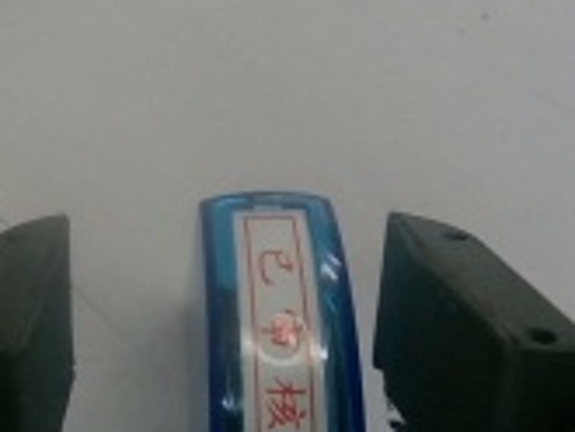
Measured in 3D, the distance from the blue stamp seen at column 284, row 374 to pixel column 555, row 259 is 0.10 metres.
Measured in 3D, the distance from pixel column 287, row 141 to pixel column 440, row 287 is 0.09 metres.
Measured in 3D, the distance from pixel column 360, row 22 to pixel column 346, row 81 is 0.02 metres.
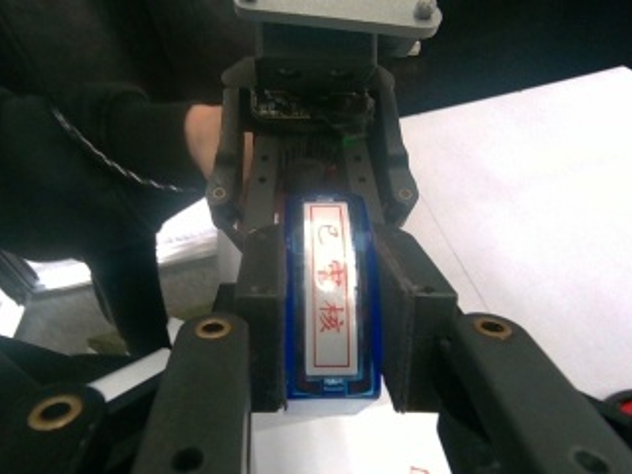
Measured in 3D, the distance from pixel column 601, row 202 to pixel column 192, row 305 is 1.07 metres.
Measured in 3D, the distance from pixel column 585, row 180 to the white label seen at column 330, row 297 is 0.39 metres.
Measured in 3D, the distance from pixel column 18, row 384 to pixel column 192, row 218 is 1.27 metres.
